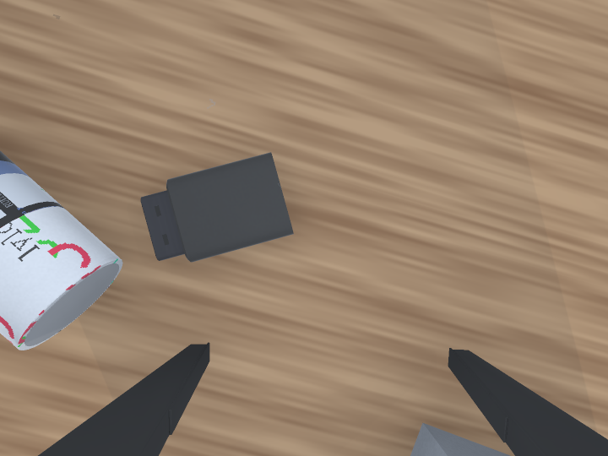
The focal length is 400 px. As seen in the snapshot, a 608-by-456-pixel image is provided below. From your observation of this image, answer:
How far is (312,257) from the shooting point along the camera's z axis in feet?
0.430

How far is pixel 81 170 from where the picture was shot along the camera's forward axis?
0.418ft

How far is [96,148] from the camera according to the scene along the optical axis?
0.128m

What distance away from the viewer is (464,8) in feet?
0.444

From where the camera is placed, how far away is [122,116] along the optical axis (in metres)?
0.129

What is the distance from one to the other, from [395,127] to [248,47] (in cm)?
5.5

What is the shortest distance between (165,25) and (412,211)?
102 millimetres

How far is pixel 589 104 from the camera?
0.137 metres

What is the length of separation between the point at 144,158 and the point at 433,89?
0.323ft

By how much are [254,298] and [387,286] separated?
4.4 centimetres

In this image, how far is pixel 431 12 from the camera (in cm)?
13.5

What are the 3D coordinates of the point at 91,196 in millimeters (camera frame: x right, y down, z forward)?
(-68, -10, 127)

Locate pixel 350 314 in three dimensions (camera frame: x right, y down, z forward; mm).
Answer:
(15, 29, 131)

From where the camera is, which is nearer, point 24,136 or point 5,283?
point 5,283

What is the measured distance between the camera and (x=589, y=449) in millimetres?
78

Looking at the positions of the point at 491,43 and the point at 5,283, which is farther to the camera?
the point at 491,43

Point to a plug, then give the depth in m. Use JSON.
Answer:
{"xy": [218, 210], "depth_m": 0.119}
